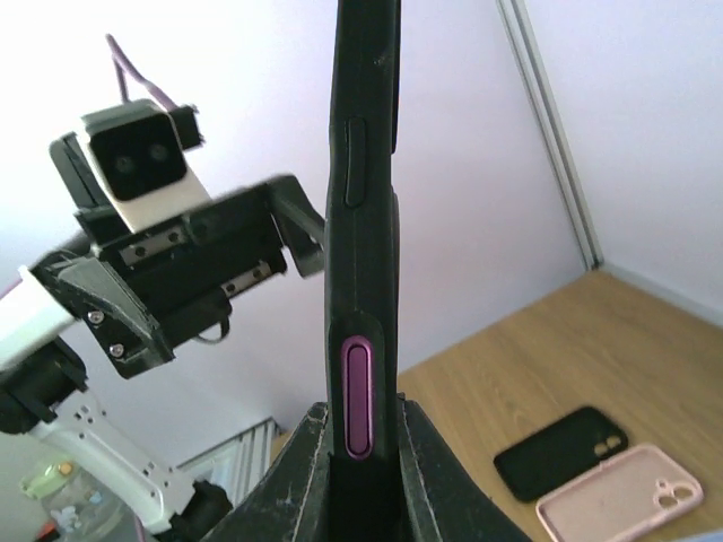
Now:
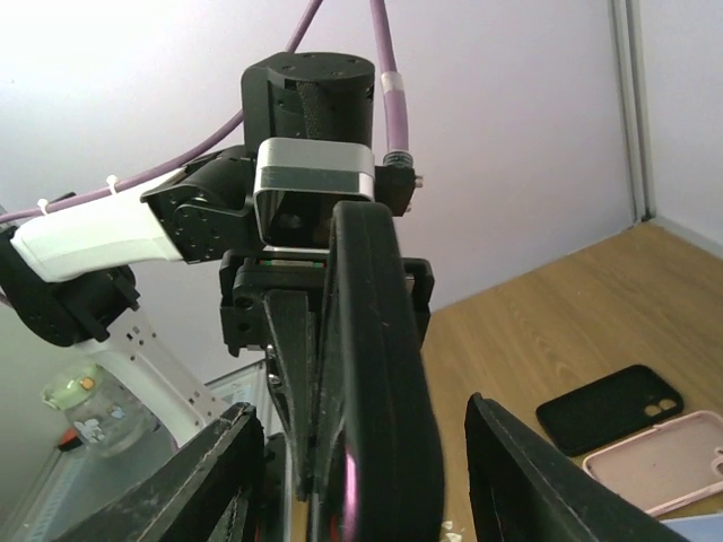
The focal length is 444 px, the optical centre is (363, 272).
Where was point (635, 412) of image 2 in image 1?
[584, 452]
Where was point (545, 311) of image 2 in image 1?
[504, 361]
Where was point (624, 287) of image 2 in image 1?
[574, 332]
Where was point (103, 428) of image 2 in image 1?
[81, 515]
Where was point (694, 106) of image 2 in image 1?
[609, 164]
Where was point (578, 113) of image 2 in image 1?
[515, 176]
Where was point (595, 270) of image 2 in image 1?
[549, 318]
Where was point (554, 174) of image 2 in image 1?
[502, 232]
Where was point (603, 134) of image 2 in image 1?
[541, 193]
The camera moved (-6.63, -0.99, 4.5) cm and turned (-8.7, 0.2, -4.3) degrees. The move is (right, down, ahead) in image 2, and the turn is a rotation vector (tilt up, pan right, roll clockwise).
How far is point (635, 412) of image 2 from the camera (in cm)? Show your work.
In image 1: (584, 452)
Lens distortion: small
Without the rotation = (584, 452) rotated by (8.7, -0.2, 4.3) degrees = (560, 392)
Disparity in x = 560 - 635 = -75 px
Pixels from centre = 560 - 363 = 197 px
Depth = (focal length * move right - pixels from centre * move ahead) / disparity = (444 * (-6.63) - 197 * 4.5) / (-75) = (-2943.72 - 886.5) / (-75) = -3830.22 / (-75) = 51.1 cm
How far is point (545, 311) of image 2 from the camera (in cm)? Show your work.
In image 1: (504, 361)
Lens distortion: small
Without the rotation = (504, 361) rotated by (8.7, -0.2, 4.3) degrees = (495, 302)
Disparity in x = 495 - 545 = -50 px
Pixels from centre = 495 - 363 = 132 px
Depth = (focal length * move right - pixels from centre * move ahead) / disparity = (444 * (-6.63) - 132 * 4.5) / (-50) = (-2943.72 - 594) / (-50) = -3537.72 / (-50) = 70.8 cm
